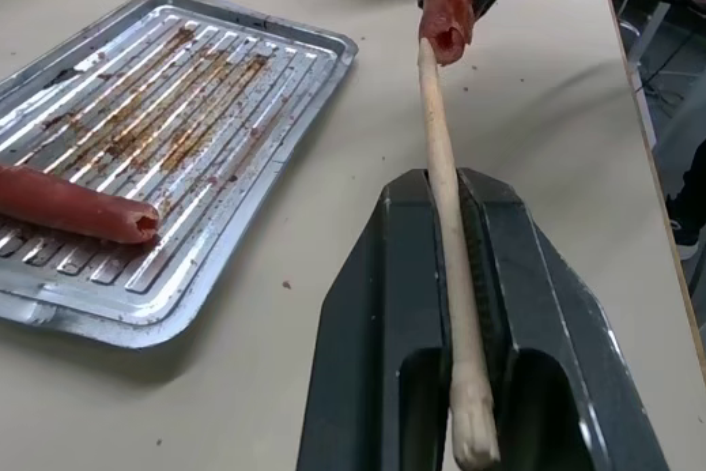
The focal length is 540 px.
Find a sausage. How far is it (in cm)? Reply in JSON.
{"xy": [26, 193], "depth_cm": 18.8}
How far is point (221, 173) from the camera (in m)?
0.230
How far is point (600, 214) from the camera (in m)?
0.265
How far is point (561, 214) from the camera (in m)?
0.259
